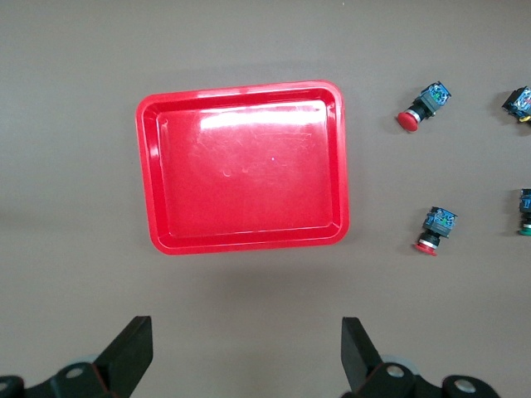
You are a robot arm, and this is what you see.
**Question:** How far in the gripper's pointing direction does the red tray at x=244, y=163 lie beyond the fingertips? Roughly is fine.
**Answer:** 0.39 m

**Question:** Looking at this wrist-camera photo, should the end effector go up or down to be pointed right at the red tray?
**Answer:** up

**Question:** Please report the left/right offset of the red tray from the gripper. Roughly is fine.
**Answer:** left 0.03 m

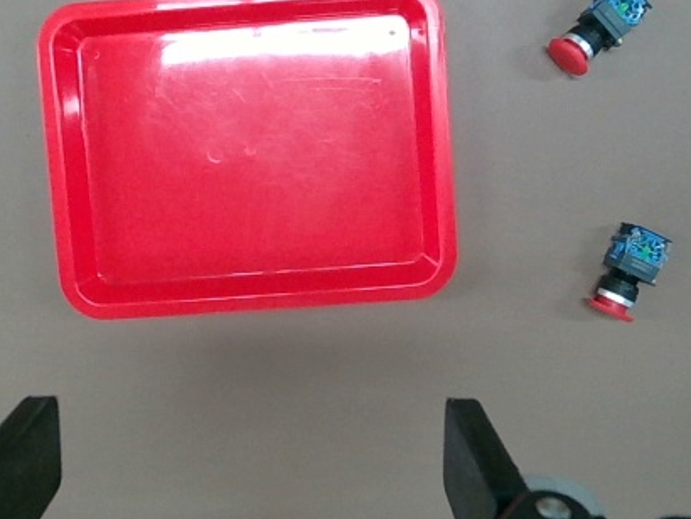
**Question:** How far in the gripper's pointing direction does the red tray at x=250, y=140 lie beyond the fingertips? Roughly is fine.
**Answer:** 0.40 m

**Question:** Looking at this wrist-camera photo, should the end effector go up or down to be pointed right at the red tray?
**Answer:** up

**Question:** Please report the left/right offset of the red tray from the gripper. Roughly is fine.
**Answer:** left 0.03 m

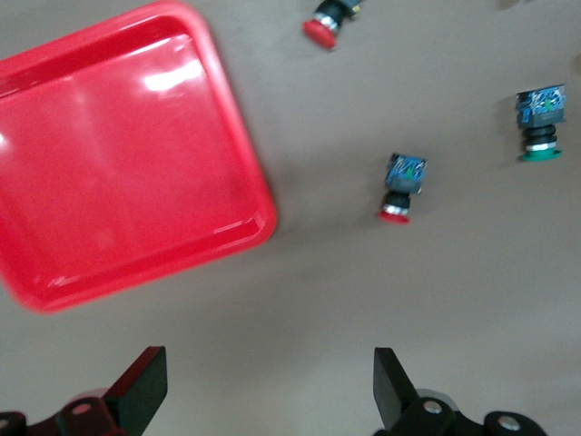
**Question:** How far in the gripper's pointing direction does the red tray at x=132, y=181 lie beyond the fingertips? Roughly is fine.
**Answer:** 0.25 m

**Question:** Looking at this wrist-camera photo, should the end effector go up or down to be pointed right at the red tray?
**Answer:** up

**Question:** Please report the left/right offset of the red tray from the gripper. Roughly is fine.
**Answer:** left 0.18 m

